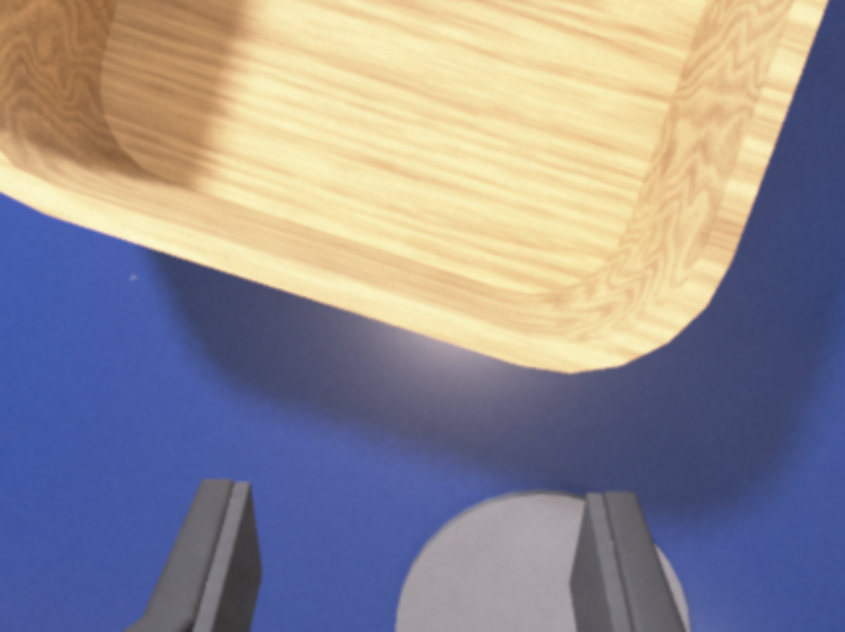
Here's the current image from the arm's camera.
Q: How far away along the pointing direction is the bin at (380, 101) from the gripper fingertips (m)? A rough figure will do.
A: 0.15 meters
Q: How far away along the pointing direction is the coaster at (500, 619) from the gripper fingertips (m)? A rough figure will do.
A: 0.07 meters
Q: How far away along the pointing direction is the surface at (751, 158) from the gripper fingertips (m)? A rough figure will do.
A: 0.07 meters
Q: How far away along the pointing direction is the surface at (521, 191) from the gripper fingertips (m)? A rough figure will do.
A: 0.13 meters
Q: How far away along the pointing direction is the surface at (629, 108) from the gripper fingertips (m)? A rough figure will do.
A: 0.14 meters
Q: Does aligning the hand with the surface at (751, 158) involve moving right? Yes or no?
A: yes
